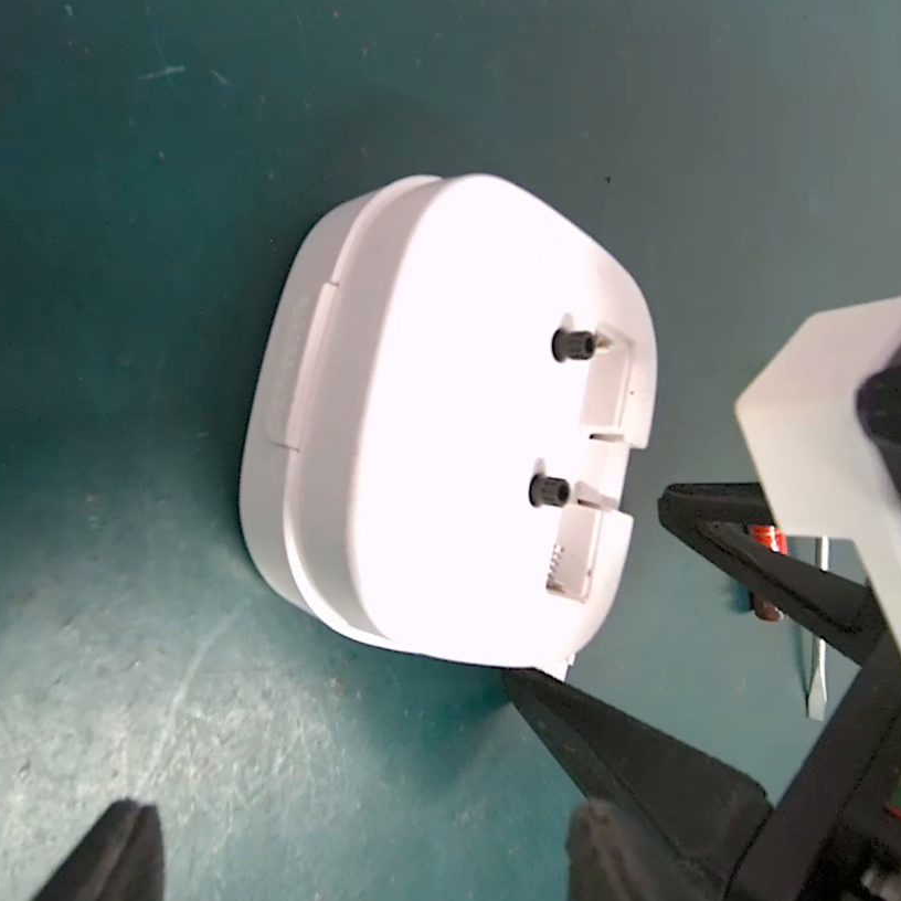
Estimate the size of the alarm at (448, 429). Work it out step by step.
Real size: about 8.3 cm
Edges: (407, 651), (496, 176)
Size in the image = sqrt((496 - 407)^2 + (651 - 176)^2) = 483 px
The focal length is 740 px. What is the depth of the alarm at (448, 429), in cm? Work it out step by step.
Depth = focal length * real size / size in the image = 740 * 8.3 / 483 = 12.7 cm
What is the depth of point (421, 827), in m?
0.18
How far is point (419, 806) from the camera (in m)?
0.18
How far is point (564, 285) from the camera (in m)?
0.15
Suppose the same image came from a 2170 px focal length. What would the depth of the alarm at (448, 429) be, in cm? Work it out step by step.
Depth = focal length * real size / size in the image = 2170 * 8.3 / 483 = 37.3 cm
